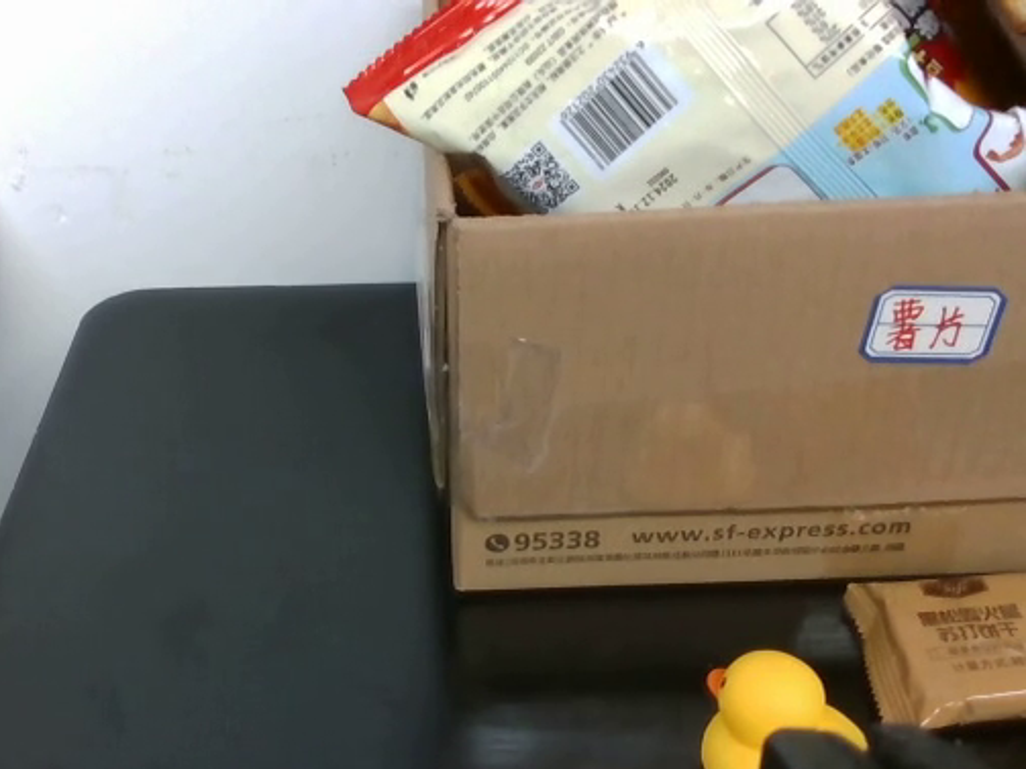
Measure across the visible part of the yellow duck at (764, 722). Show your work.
Actual span ≈ 4.0 cm
Opposite edges: (702, 759), (822, 690)
Apparent span = sqrt((822 - 702)^2 + (759 - 690)^2) = 138 px
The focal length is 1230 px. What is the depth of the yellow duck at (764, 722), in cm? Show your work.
Depth = focal length * actual span / apparent span = 1230 * 4.0 / 138 = 35.7 cm
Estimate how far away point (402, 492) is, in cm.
48.9
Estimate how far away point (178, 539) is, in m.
0.474
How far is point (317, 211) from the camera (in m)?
0.647
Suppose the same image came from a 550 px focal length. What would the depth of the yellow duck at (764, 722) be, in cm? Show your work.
Depth = focal length * actual span / apparent span = 550 * 4.0 / 138 = 15.9 cm
